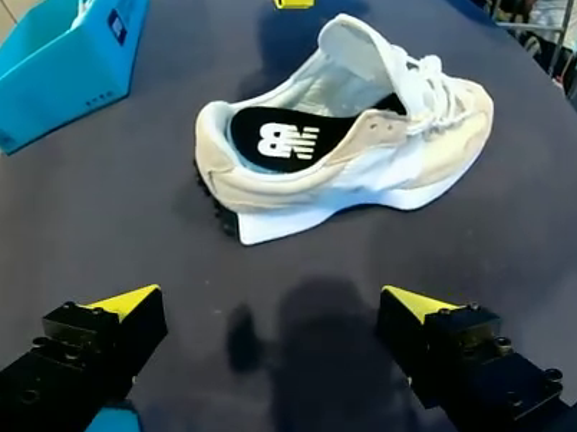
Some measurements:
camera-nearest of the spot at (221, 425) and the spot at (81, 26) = The spot at (221, 425).
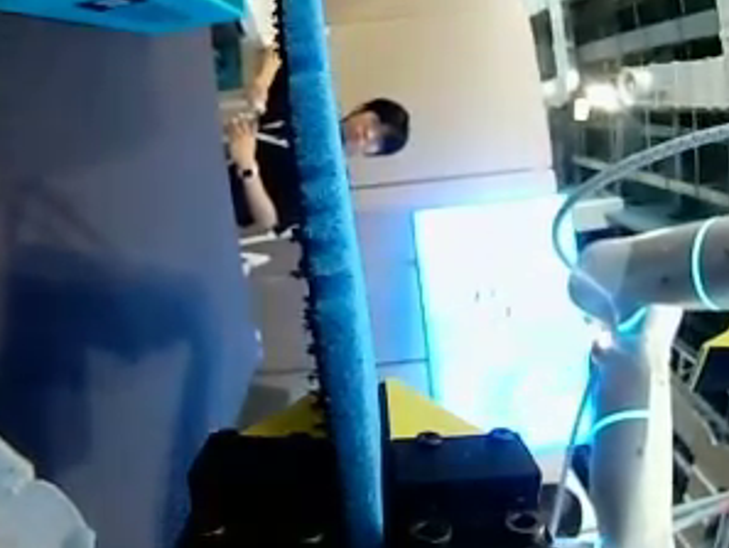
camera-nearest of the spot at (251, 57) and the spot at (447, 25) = The spot at (251, 57).
